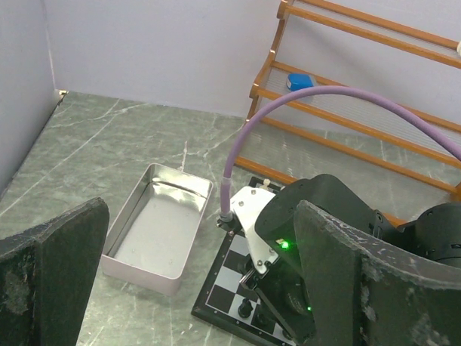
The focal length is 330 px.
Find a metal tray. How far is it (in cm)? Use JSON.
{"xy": [155, 227], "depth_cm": 52.6}
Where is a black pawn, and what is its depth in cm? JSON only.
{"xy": [246, 306], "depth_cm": 43.7}
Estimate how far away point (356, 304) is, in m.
0.084
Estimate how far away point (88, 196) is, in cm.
54.6
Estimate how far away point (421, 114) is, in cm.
64.0
